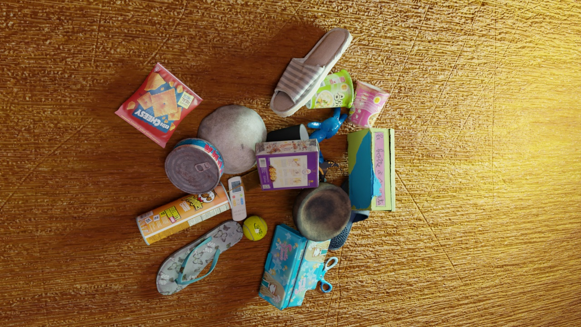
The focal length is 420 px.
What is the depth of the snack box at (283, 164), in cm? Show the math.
Opposite edges: (256, 164), (318, 164)
Physical span across the line of sight ≈ 15.0 cm
Apparent span = 318 - 256 = 62 px
Distance = focal length × physical span / apparent span = 420 × 15.0 / 62 = 101.6 cm
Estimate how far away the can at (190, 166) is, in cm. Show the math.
Opposite edges: (164, 166), (224, 166)
Physical span across the line of sight ≈ 13.9 cm
Apparent span = 224 - 164 = 60 px
Distance = focal length × physical span / apparent span = 420 × 13.9 / 60 = 97.3 cm
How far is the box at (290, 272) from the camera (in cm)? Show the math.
Opposite edges: (282, 223), (282, 309)
Physical span across the line of sight ≈ 24.1 cm
Apparent span = 309 - 223 = 86 px
Distance = focal length × physical span / apparent span = 420 × 24.1 / 86 = 117.7 cm
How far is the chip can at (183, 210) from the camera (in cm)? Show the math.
Opposite edges: (139, 231), (227, 192)
Physical span across the line of sight ≈ 23.2 cm
Apparent span = √((227 - 139)² + (231 - 192)²) = 96 px
Distance = focal length × physical span / apparent span = 420 × 23.2 / 96 = 101.5 cm
